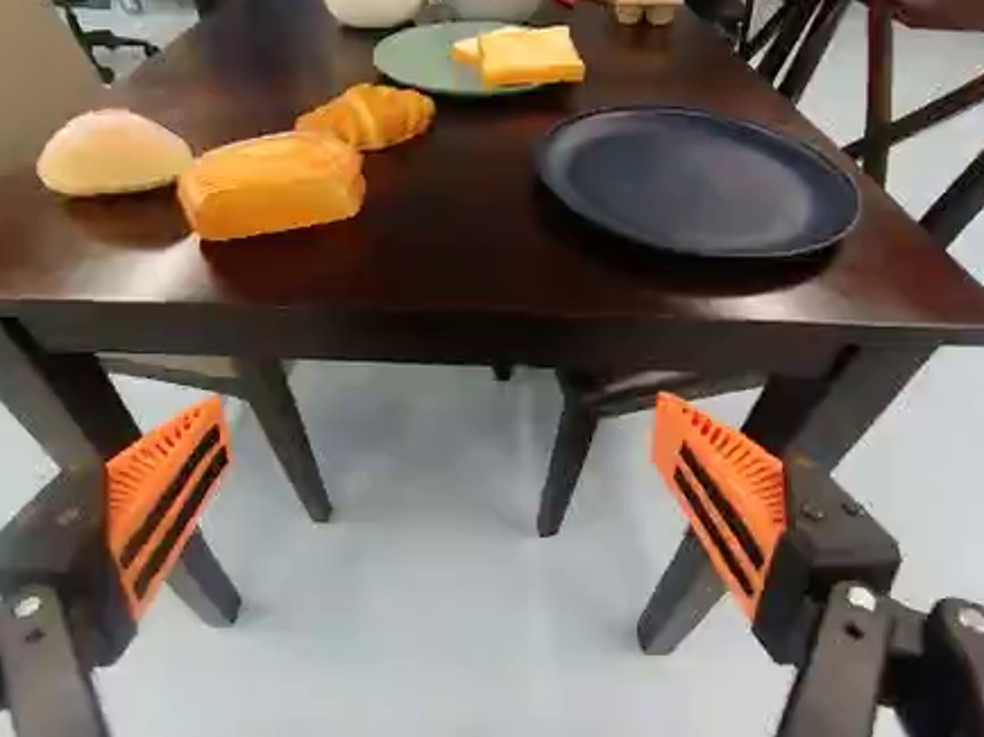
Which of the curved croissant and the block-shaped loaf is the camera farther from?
the curved croissant

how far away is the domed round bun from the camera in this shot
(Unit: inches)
16.5 inches

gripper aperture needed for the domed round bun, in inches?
2.6 inches

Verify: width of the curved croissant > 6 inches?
no

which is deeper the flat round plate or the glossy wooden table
the flat round plate

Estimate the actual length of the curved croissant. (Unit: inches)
5.0 inches

